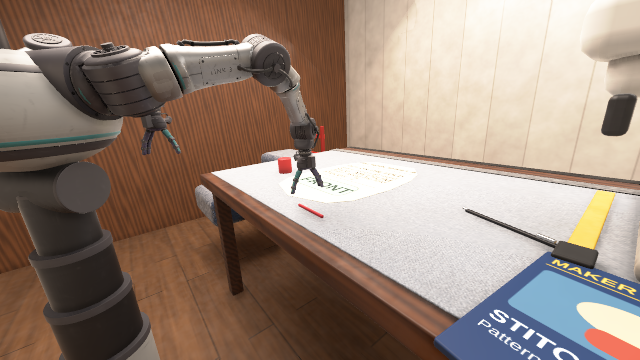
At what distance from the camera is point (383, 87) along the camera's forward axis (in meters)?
3.077

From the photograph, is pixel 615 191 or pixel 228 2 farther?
pixel 228 2

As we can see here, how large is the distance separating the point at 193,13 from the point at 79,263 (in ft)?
8.491

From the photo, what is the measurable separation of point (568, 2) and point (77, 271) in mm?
2906

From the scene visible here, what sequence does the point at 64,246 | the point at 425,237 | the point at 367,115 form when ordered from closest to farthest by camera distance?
1. the point at 64,246
2. the point at 425,237
3. the point at 367,115

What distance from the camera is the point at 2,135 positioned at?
1.062 ft

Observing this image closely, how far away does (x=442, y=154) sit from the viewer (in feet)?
8.771

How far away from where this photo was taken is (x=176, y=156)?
241.2 centimetres

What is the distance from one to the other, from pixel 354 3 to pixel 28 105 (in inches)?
143.20

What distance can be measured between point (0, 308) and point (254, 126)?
2.258m

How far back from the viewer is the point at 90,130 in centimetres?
39.7

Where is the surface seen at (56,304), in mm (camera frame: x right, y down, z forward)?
(-477, 225, 450)

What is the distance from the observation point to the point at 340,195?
0.886m

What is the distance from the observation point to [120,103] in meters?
0.372

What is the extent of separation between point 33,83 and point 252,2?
2.831 m

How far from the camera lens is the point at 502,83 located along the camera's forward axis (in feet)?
7.010

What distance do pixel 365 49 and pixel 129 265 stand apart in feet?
10.903

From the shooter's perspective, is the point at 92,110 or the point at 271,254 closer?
the point at 92,110

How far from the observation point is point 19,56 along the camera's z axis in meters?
0.351

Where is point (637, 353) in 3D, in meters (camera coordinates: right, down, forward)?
(0.365, 0.200, 0.286)

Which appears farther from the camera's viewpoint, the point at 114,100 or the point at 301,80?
the point at 301,80

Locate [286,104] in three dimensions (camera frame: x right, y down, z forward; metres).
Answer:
(-0.080, -0.181, 0.597)

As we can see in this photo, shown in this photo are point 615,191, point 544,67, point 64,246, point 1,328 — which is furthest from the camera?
point 544,67
